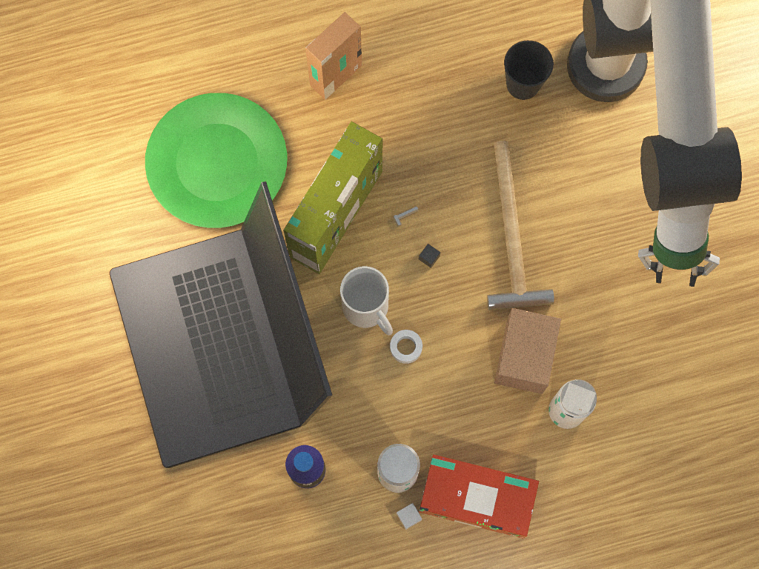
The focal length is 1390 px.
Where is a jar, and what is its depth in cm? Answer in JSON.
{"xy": [572, 404], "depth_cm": 216.7}
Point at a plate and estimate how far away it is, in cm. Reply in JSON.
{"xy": [214, 158], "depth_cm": 241.1}
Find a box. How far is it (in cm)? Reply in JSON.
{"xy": [479, 496], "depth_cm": 221.5}
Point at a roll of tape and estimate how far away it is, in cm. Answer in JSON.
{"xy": [406, 335], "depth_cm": 232.1}
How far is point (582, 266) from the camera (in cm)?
237.0
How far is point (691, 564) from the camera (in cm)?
225.2
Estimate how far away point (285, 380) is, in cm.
231.0
